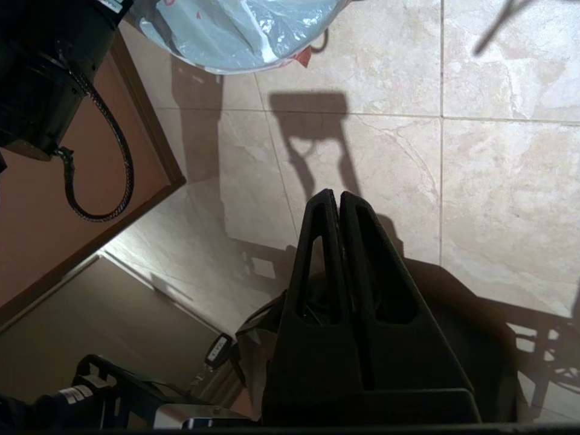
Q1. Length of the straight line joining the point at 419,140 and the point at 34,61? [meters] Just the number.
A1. 0.47

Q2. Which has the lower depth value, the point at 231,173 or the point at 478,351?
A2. point at 478,351

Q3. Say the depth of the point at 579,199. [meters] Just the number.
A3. 0.48

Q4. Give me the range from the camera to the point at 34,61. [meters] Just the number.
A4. 0.25

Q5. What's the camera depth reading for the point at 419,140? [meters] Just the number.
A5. 0.56

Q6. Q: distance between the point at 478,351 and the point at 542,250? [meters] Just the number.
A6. 0.21

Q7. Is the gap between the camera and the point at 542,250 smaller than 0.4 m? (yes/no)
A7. no

